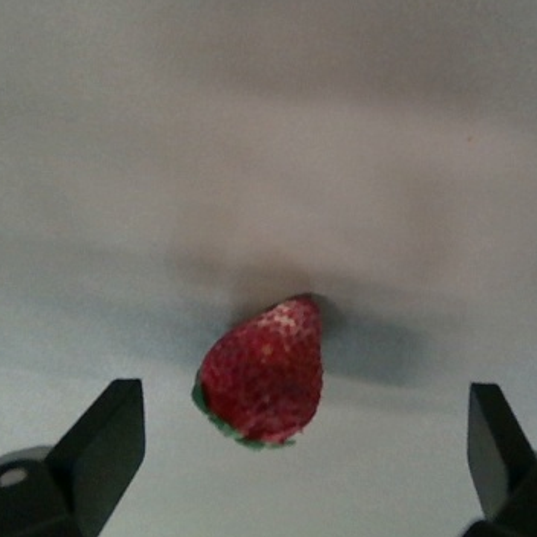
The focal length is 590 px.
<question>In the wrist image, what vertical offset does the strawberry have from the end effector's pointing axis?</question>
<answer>up by 1.6 cm</answer>
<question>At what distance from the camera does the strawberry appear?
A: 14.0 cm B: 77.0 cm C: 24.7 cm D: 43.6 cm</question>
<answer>A</answer>
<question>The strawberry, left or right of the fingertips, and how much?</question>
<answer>left by 1.1 cm</answer>
